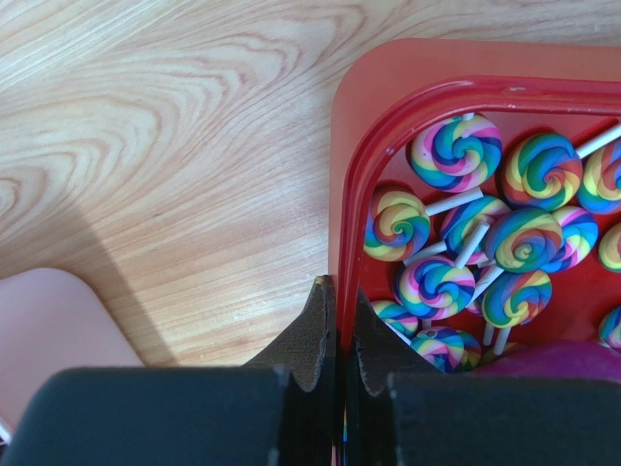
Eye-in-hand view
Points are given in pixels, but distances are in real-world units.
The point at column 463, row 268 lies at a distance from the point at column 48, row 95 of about 198 millimetres.
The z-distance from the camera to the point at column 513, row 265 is 150 millimetres.
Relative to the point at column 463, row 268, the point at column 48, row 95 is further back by 45 millimetres.
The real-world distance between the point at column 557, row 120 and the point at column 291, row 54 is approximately 106 millimetres.
